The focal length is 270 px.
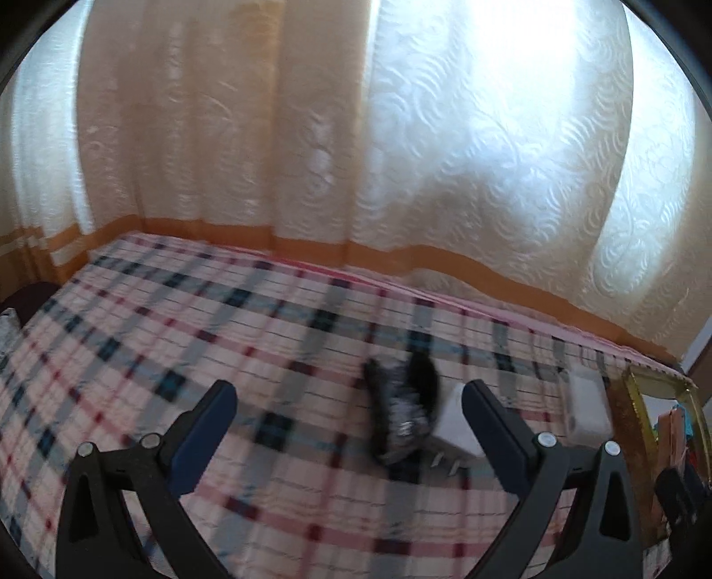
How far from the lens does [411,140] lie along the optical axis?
19.6cm

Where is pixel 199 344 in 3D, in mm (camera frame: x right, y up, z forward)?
(-119, -32, 193)

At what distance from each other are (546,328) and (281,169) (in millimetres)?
341

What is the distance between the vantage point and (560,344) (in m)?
0.243

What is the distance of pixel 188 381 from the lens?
167 mm

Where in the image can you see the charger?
[458,423]

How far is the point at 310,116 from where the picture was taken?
0.635 ft

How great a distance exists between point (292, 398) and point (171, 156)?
0.995 ft

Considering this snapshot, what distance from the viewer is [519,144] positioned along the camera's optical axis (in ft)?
0.626

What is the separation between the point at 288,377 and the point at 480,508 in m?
0.161

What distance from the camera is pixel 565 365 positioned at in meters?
0.223

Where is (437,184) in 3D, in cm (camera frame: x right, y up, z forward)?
(8.8, 11.9, 24.1)

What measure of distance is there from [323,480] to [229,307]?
0.168 m

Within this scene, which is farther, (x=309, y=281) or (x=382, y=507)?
(x=309, y=281)

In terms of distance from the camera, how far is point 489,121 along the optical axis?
195mm

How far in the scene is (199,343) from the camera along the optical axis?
0.195 m

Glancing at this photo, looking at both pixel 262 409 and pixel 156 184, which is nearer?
pixel 262 409

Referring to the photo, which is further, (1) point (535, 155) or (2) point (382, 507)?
(1) point (535, 155)
